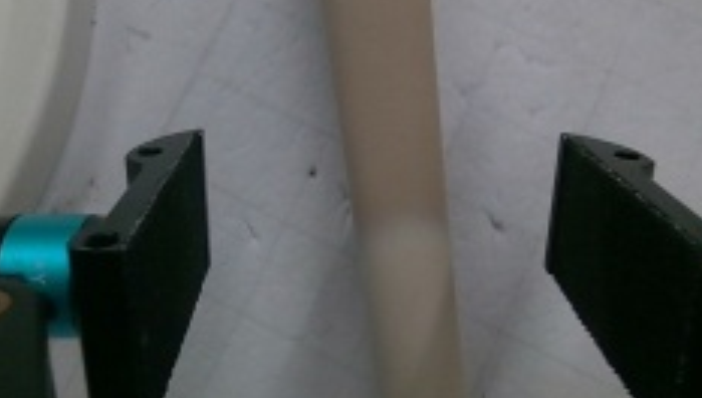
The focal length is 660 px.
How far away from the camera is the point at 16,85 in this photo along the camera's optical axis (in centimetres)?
12.5

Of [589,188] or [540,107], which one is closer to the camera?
[589,188]

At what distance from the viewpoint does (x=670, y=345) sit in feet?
0.25

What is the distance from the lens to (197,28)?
0.14 m

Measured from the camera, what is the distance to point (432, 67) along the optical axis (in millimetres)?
135

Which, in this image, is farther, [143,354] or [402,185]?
[402,185]

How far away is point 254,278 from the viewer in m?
0.14

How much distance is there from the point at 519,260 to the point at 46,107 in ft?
0.33

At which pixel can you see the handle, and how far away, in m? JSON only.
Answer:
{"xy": [372, 13], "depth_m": 0.133}

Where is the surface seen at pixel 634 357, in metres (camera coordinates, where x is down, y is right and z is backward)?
(0.019, 0.035, -0.084)

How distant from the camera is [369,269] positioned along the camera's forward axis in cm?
13.1

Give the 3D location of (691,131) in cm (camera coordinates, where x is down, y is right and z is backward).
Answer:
(-1.5, 7.3, -14.3)

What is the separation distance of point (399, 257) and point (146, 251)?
6.4 cm

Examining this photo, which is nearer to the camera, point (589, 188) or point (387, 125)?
point (589, 188)

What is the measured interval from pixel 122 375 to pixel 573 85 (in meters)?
0.11

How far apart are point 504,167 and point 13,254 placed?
9.8cm

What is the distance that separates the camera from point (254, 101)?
0.454 ft

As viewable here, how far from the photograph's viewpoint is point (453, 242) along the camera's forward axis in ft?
0.45
